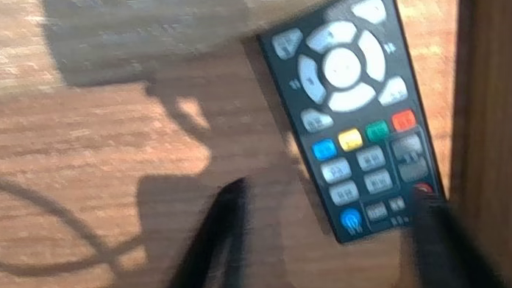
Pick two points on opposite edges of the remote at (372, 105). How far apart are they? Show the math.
Real size ≈ 4.9 cm
Edges: (294, 136), (418, 88)
Size in pixels = √((418 - 294)² + (136 - 88)²) = 133 px
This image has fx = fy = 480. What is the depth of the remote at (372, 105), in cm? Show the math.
Distance from the camera = focal length × real size / size in pixels = 480 × 4.9 / 133 = 17.7 cm
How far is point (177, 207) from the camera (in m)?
0.213
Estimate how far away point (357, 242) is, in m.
0.216
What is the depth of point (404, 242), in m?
0.217
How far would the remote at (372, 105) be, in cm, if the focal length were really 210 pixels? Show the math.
Distance from the camera = focal length × real size / size in pixels = 210 × 4.9 / 133 = 7.7 cm
